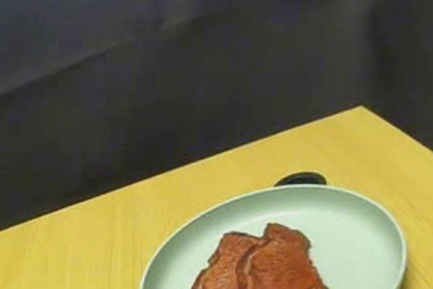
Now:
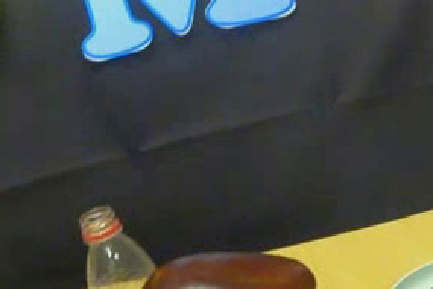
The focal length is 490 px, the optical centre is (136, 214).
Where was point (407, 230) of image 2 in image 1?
[239, 160]
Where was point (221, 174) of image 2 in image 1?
[41, 125]
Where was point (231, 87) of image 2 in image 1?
[35, 33]
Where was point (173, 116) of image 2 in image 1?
out of view
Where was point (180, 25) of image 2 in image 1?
out of view
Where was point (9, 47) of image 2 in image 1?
out of view
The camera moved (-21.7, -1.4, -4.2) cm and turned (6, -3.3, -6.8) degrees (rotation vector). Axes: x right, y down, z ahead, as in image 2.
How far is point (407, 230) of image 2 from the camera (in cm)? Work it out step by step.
In image 1: (239, 160)
Lens distortion: too large to triangulate
Depth ≈ 60.4 cm
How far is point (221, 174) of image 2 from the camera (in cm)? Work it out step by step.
In image 1: (41, 125)
Lens distortion: too large to triangulate
Depth ≈ 75.7 cm
